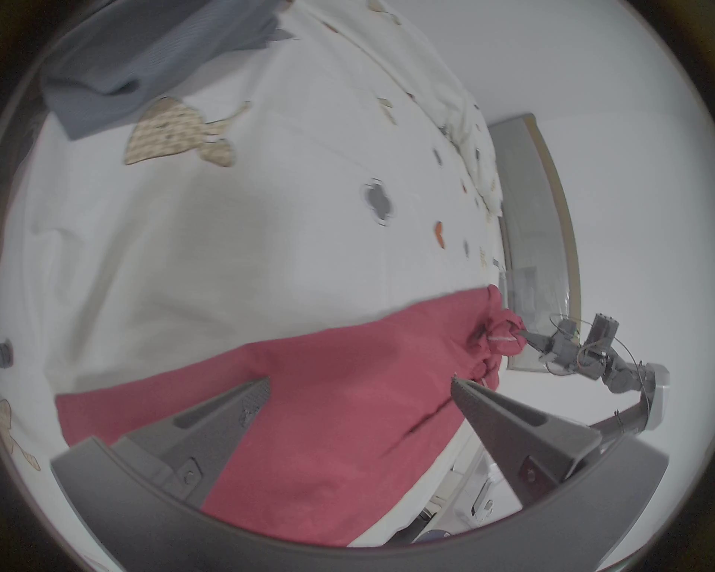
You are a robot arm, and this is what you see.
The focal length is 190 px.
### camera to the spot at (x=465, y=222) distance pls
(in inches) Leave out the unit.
15.3

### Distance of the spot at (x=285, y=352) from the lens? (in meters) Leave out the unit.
0.102

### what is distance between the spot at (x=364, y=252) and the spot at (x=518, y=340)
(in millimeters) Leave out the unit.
339

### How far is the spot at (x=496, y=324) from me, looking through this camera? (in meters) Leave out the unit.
0.300

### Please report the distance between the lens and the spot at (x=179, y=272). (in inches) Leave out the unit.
2.9

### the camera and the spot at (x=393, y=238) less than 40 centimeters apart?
Yes

